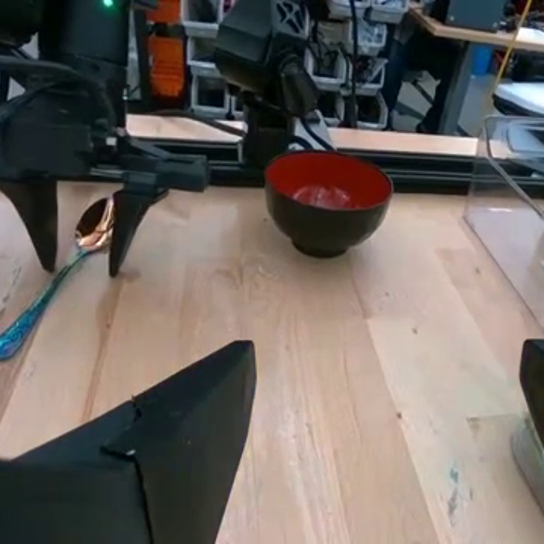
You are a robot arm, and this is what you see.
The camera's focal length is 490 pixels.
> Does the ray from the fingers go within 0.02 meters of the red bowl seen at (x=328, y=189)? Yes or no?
No
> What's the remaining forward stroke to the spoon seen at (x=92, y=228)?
30.9 centimeters
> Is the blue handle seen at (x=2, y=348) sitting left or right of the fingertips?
Left
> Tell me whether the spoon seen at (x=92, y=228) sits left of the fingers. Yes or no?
Yes
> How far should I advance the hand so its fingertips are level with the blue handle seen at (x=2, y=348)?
17.9 centimeters
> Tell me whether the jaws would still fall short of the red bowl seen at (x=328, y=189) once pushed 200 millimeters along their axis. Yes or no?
Yes
